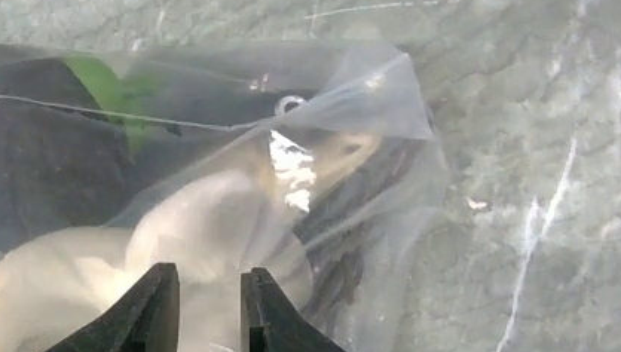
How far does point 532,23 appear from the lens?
7.92 inches

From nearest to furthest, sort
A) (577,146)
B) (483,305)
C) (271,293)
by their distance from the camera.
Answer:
(271,293)
(577,146)
(483,305)

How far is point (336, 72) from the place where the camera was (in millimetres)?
214

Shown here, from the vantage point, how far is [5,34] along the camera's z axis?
0.250 metres

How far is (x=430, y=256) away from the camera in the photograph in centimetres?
22.8

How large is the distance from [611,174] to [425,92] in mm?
60

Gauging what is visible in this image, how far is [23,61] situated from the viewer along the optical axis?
248 millimetres

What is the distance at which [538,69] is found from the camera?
20.4 centimetres

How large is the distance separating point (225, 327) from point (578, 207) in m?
0.117

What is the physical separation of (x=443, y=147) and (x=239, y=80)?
0.235 feet

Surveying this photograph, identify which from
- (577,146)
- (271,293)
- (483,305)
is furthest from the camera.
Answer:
(483,305)

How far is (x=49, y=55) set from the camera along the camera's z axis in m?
0.245

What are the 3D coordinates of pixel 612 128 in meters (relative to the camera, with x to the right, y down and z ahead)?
(0.089, -0.014, 0.203)

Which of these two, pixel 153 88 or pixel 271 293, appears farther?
pixel 153 88

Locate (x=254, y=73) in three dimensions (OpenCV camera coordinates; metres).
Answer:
(-0.020, -0.035, 0.222)

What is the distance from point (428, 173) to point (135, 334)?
13.9cm

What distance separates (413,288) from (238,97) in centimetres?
9.1

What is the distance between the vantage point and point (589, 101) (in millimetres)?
203

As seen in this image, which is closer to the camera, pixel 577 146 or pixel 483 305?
pixel 577 146

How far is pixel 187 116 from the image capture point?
223 millimetres

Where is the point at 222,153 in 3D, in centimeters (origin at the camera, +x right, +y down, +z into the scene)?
(-3.1, -0.8, 21.9)

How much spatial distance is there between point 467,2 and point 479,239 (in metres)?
0.077
